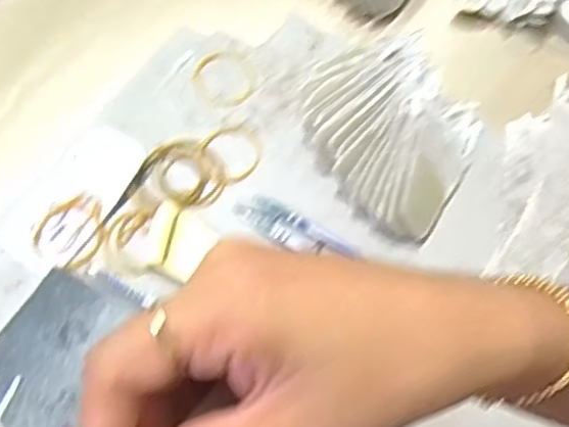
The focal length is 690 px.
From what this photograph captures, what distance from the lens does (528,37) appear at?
550 mm

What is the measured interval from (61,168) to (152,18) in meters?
0.141

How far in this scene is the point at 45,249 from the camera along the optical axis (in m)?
0.452

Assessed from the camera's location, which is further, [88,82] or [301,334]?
[88,82]

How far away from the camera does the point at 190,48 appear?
521mm

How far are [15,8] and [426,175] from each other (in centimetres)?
33.6

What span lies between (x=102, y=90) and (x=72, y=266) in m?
0.135

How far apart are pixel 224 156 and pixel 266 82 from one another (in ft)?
0.229

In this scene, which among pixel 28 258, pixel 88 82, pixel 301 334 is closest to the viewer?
pixel 301 334

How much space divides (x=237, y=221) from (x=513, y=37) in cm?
27.3

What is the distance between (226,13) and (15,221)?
222mm

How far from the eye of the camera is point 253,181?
484 millimetres

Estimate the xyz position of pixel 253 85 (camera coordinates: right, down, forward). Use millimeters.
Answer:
(-23, -95, 513)

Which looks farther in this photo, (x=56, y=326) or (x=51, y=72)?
(x=51, y=72)

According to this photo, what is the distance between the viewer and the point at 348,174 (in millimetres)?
465

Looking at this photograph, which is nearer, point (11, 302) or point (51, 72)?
point (11, 302)

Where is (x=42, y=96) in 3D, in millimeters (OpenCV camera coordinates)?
(-175, -85, 499)

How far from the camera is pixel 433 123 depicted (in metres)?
0.469

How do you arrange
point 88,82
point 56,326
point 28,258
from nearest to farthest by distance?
point 56,326, point 28,258, point 88,82

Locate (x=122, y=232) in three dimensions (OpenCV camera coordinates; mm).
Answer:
(-107, 12, 456)

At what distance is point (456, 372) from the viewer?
0.647 feet

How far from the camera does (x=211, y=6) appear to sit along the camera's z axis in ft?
1.762

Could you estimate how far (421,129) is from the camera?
18.07 inches
